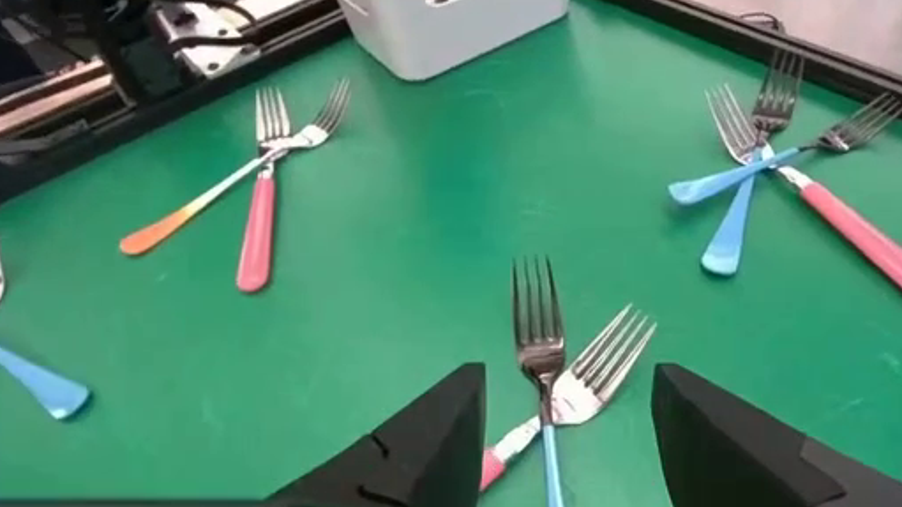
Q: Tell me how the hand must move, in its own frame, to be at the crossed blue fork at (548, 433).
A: Right by 3 millimetres / down by 105 millimetres / forward by 138 millimetres
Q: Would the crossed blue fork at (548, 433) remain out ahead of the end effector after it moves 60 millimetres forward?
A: Yes
